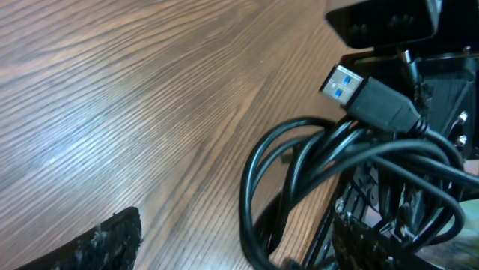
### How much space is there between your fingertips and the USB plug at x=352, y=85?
~85 mm

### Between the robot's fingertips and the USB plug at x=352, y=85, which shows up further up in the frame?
the USB plug at x=352, y=85

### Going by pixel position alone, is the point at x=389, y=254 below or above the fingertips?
below

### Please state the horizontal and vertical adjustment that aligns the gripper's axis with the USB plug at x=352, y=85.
56 mm to the right and 42 mm up

